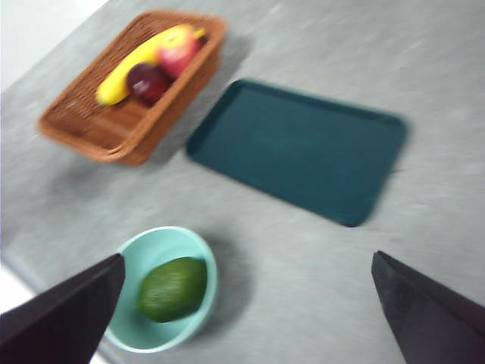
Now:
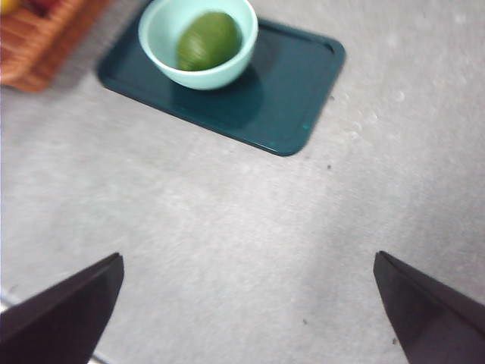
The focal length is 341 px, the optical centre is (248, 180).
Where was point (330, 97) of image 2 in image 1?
[397, 169]
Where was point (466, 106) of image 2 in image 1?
out of view
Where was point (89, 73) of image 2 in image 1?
[180, 150]
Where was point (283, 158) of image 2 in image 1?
[349, 228]
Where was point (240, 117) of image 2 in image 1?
[307, 188]
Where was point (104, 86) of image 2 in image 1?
[191, 160]
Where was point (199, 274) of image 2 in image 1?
[264, 340]
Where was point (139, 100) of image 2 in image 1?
[218, 172]
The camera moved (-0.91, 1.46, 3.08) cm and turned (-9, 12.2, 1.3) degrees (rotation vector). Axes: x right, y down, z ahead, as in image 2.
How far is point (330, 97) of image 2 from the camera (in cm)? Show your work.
In image 1: (397, 169)
Lens distortion: small
Corrected for the turn = (397, 169) rotated by (9, -12.2, -1.3) degrees = (318, 115)
Disparity in y = 115 - 97 = 18 px
Pixels from centre = 115 - 180 = -65 px
Depth = (focal length * move down - pixels from centre * move ahead) / disparity = (341 * 1.46 - (-65) * 3.08) / 18 = (497.86 - (-200.2)) / 18 = 698.06 / 18 = 38.8 cm
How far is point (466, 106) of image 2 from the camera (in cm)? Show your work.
In image 1: out of view, so can't triangulate
Depth: about 37.0 cm
